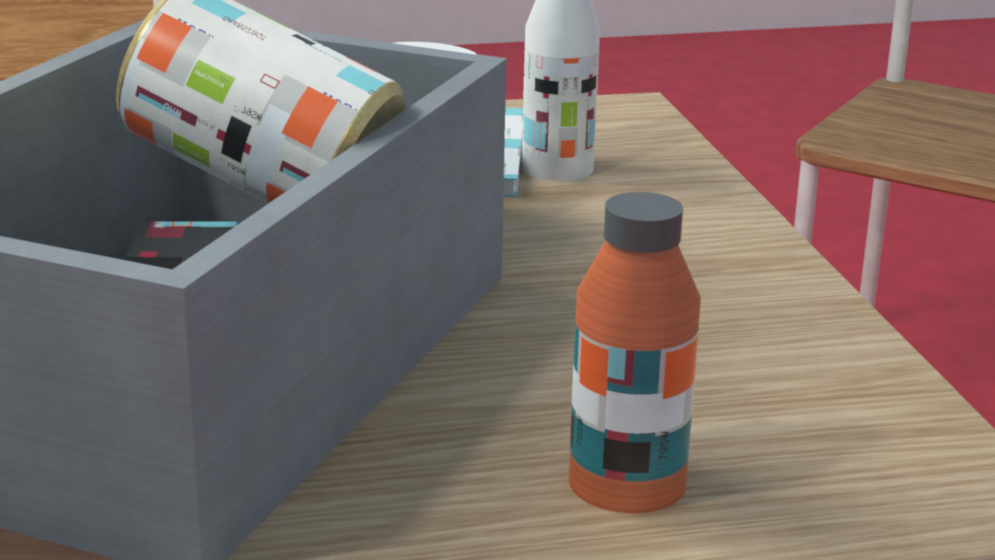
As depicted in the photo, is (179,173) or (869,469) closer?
(869,469)

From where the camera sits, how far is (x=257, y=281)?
23.77 inches

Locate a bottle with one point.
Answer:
[634, 361]

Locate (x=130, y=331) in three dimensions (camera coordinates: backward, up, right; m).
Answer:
(-0.571, -0.018, -0.129)

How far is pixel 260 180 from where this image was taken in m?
0.70

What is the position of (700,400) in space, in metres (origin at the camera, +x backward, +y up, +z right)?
(-0.741, -0.055, 0.093)

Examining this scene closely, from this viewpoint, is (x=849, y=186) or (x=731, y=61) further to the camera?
(x=731, y=61)

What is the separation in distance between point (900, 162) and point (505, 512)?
1.82 metres

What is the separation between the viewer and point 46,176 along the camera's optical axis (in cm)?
78.5

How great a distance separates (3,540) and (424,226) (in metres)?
0.23

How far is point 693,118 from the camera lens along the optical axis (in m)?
3.96

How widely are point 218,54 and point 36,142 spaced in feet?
0.42

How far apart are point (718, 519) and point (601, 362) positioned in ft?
0.27

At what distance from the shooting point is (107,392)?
23.06 inches

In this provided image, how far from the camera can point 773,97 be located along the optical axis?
4119mm

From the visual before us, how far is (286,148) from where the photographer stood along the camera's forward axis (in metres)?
0.69

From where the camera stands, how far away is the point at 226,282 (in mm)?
582

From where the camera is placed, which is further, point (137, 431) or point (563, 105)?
point (563, 105)
